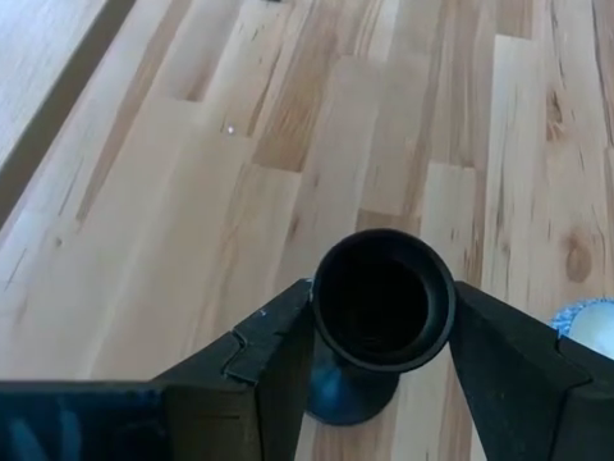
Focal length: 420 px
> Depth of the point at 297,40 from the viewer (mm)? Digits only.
352
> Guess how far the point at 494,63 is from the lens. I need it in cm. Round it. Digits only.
34
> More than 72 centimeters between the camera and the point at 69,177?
no
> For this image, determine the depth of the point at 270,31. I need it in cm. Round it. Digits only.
36
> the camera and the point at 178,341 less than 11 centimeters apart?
no
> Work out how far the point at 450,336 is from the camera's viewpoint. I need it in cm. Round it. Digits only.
10
